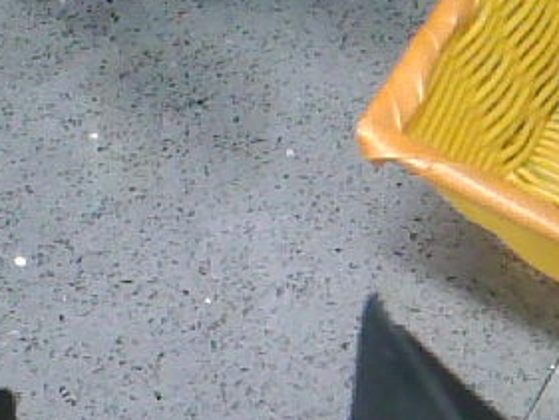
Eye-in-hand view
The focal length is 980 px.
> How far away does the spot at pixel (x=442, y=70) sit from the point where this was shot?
The spot at pixel (x=442, y=70) has a depth from the camera of 0.321 metres.
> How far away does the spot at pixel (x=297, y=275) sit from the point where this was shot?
The spot at pixel (x=297, y=275) has a depth from the camera of 0.362 metres.
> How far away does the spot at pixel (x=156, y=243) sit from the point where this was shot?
The spot at pixel (x=156, y=243) has a depth from the camera of 0.368 metres.
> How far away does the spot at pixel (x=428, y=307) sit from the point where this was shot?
The spot at pixel (x=428, y=307) has a depth from the camera of 0.356 metres.
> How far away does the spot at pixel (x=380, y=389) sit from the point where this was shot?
The spot at pixel (x=380, y=389) has a depth from the camera of 0.112 metres.
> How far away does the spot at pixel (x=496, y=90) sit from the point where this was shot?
The spot at pixel (x=496, y=90) has a depth from the camera of 0.349 metres.
